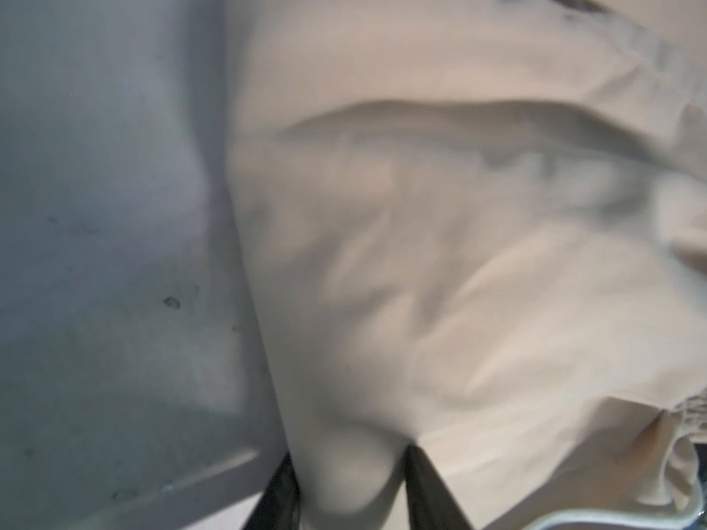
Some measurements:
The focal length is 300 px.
Input: In this photo, does the surface at (194, 28) lie less than 11cm from the point the shot was taken from? True or false?
Output: True.
Input: In this photo, does the surface at (493, 204) lie less than 20cm from the point the shot was taken from? True or false?
Output: True.
Input: In this photo, does the surface at (697, 503) lie less than 8cm from the point the shot was taken from? True or false?
Output: False.
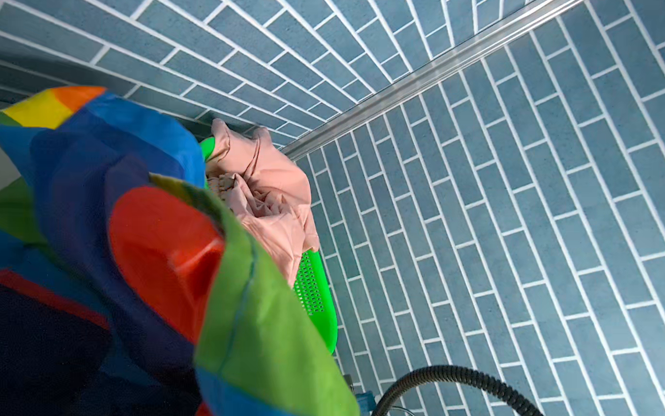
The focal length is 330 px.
Input: In this photo, does the surface at (288, 195) lie less than 50cm from the point the shot was taken from? True or false?
Output: False.
Input: In this photo, does the surface at (149, 58) lie less than 60cm from the point the shot was taken from? True or false?
Output: True.
Input: In this photo, does the surface at (482, 108) lie less than 40cm from the point the shot was taken from? True or false?
Output: False.
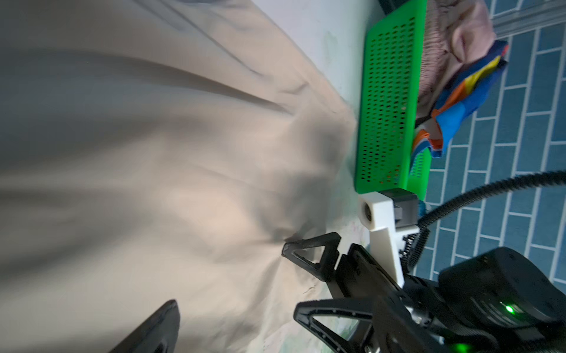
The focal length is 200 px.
Input: In this photo, does the surface at (373, 66) lie less than 24cm from the point the shot was taken from? True or false?
Output: False.
Input: In this photo, does the surface at (475, 238) lie less than 20cm from the point the shot was taken from? True or false?
Output: False.
Input: In this photo, does the surface at (185, 94) lie less than 30cm from the point the shot was taken from? True or false?
Output: True.
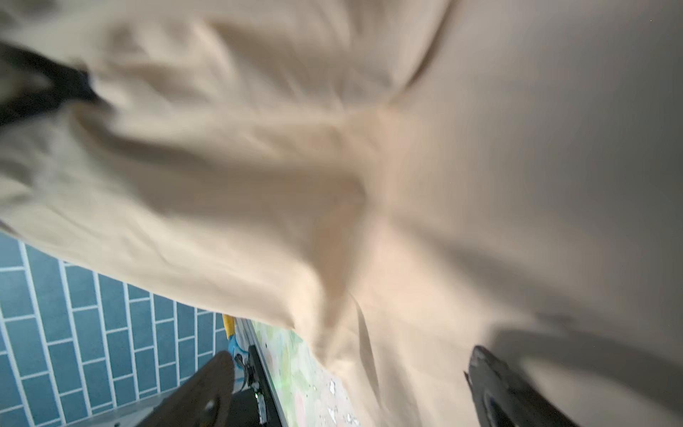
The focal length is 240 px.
Input: In this photo, does the surface at (284, 357) lie less than 50cm from the point the shot was taken from? True or false?
Output: True.
Input: In this photo, does the surface at (535, 396) lie less than 4cm from the point the shot was taken from? True or false?
Output: False.
Input: In this photo, does the surface at (409, 342) lie less than 20cm from the point the shot was taken from? True or false?
Output: True.
